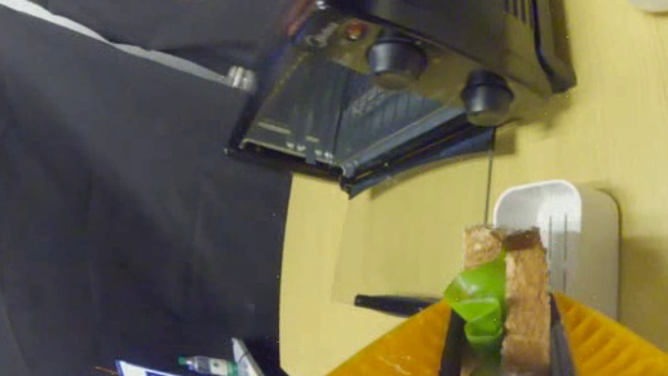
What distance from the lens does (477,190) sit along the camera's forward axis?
360mm

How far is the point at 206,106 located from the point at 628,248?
120.2 cm

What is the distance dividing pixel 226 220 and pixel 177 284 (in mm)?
302

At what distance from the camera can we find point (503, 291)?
12.1 centimetres

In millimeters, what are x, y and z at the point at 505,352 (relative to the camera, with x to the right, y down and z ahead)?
(47, 58, 109)

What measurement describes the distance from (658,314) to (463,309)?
6.01 inches

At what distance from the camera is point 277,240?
1386 millimetres

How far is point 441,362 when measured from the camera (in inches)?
4.07

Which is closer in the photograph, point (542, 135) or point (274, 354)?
point (542, 135)

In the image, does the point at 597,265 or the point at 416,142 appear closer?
the point at 597,265

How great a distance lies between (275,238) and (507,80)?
1.222 metres

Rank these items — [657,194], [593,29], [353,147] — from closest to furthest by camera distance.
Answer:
[657,194], [593,29], [353,147]

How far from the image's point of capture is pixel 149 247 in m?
1.271

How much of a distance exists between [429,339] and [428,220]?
32.6 centimetres

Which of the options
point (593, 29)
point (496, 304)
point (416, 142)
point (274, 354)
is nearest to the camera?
point (496, 304)

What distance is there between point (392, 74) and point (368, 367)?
17.0 cm

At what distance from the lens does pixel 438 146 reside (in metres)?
0.369

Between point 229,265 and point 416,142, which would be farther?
point 229,265

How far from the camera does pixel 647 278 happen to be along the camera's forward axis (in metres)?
0.187

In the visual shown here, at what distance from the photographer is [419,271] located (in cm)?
43.4

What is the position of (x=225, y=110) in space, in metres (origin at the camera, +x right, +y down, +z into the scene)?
(-0.342, -0.248, 1.221)

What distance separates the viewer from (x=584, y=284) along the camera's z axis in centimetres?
18.7

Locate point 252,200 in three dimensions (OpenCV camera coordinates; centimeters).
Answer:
(-27.7, 5.3, 138.3)
